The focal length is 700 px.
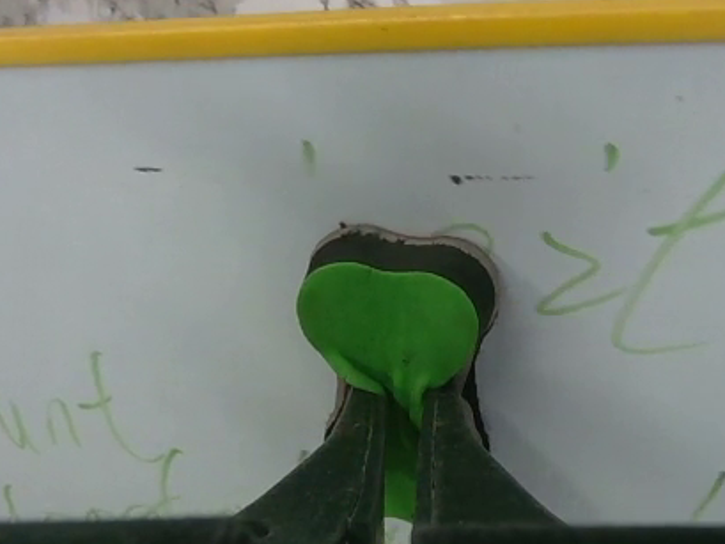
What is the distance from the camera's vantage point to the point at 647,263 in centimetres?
12.7

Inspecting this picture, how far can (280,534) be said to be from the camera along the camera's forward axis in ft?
0.240

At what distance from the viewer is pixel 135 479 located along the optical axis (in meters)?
0.224

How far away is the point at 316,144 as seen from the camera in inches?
5.29

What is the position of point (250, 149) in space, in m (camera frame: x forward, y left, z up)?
(0.140, 0.021, 0.024)

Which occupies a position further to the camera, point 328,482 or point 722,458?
point 722,458

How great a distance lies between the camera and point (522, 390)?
0.516ft

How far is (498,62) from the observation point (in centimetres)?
11.4

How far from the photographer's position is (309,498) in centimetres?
8.6

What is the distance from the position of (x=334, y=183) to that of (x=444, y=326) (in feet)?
0.120

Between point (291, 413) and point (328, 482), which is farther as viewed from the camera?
point (291, 413)

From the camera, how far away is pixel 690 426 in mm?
149

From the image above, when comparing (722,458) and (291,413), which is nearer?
(722,458)

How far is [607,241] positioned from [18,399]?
176 millimetres

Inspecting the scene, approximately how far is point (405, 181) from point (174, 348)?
83 mm

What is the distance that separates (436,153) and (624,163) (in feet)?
0.110

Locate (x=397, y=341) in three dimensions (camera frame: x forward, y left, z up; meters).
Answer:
(0.127, -0.007, -0.013)

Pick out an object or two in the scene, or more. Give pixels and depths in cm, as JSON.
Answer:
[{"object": "green eraser", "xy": [392, 319], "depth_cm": 12.6}]
